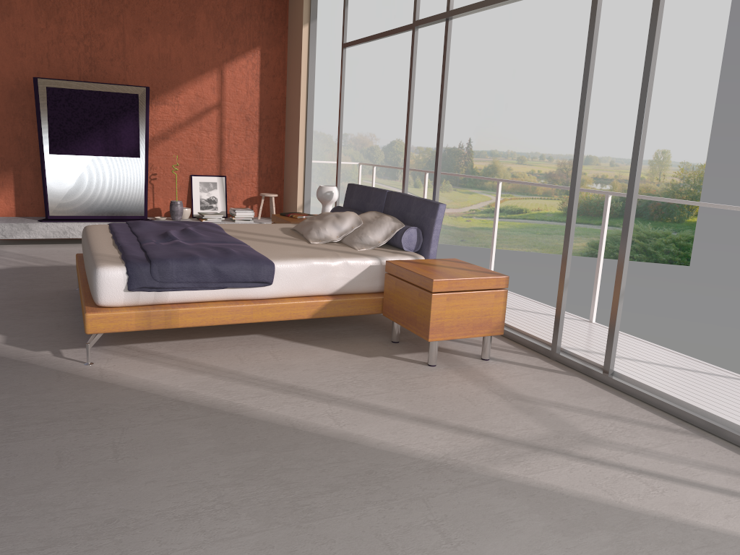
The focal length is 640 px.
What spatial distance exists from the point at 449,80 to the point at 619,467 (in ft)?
74.6

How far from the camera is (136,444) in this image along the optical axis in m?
2.78

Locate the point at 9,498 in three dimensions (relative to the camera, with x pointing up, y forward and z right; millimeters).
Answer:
(-804, 2325, -1310)

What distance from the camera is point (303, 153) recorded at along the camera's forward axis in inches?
327

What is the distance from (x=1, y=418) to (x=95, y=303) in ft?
3.36

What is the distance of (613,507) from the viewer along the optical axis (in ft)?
8.17

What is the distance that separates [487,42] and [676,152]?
25.5 feet

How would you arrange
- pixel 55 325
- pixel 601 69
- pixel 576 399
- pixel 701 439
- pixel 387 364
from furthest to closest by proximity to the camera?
1. pixel 601 69
2. pixel 55 325
3. pixel 387 364
4. pixel 576 399
5. pixel 701 439

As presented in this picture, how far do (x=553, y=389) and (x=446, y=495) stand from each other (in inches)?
56.4

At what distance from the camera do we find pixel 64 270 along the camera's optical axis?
6.09m

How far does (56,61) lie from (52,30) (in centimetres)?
34

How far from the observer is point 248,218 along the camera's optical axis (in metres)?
8.20

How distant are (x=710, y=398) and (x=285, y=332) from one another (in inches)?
105

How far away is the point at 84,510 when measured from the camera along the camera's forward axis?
2.28 metres

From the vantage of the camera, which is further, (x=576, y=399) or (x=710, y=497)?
(x=576, y=399)

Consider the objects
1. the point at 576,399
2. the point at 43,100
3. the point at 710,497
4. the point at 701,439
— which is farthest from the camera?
the point at 43,100

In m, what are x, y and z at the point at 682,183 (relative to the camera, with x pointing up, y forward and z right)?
(3.33, 22.65, 11.05)

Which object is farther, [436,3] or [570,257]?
[436,3]

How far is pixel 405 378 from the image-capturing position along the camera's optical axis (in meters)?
3.76

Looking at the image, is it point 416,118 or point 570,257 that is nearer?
point 570,257

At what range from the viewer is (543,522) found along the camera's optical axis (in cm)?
236

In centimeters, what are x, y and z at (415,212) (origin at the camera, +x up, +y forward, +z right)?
(50, 493, 35)

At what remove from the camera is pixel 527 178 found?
2390 centimetres
